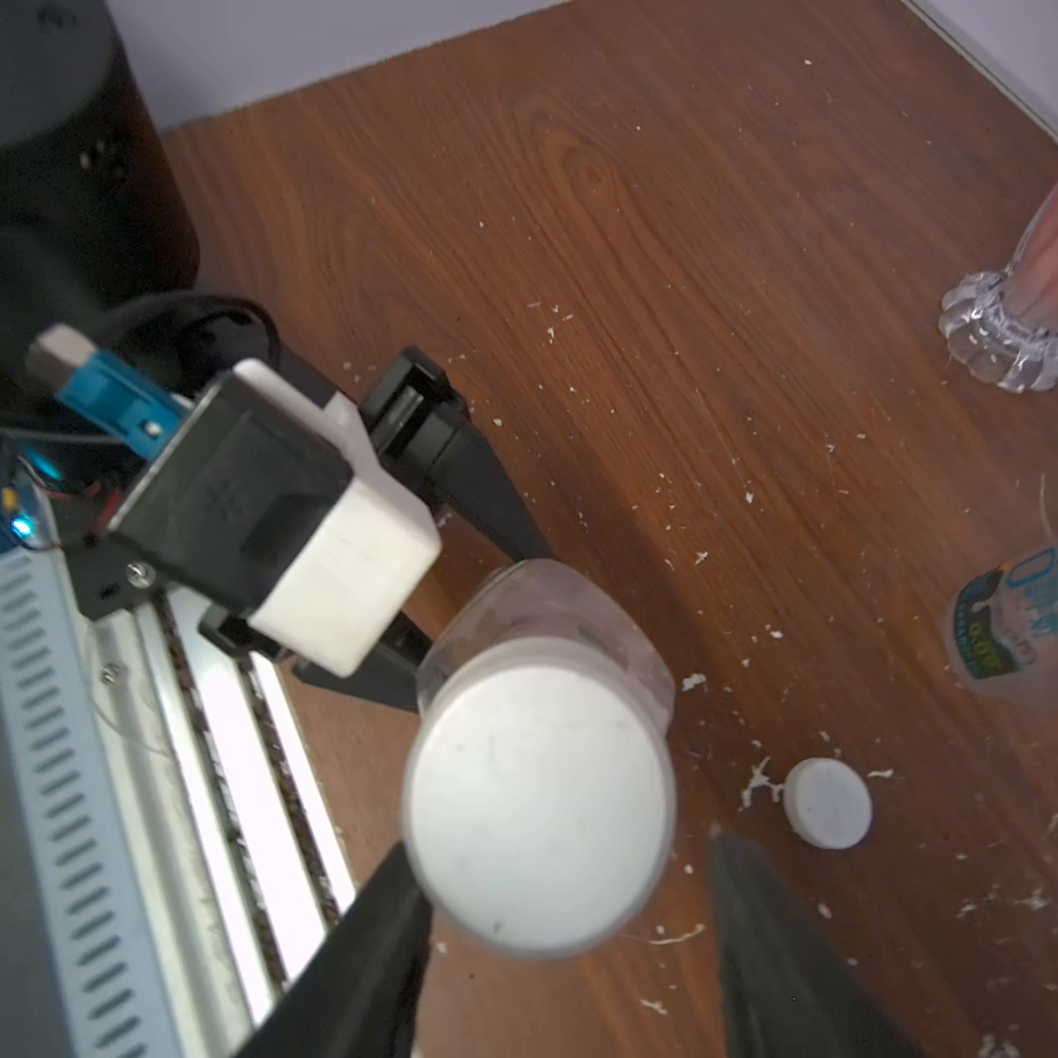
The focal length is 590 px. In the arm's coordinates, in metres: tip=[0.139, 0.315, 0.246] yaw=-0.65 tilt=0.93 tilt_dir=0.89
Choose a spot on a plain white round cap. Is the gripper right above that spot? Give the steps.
Plain white round cap: pixel (537, 809)
Spot straight below the gripper: (549, 871)
Offset right in the picture ≈ -0.002 m
Offset up in the picture ≈ 0.008 m
Picture right, in the arm's axes = (cos(yaw), sin(yaw)) = (cos(-0.65), sin(-0.65)) = (0.796, -0.605)
Picture up, in the arm's axes = (-sin(yaw), cos(yaw)) = (0.605, 0.796)
Move = offset right × picture right + offset up × picture up = -0.002 × (0.796, -0.605) + 0.008 × (0.605, 0.796) = (0.003, 0.008) m
New position = tip + move = (0.139, 0.315) + (0.003, 0.008) = (0.142, 0.323) m
Length of the move = √(0.003² + 0.008²) = 0.009 m
Lined up (within 0.02 m)? 0.009 < 0.02, so yes
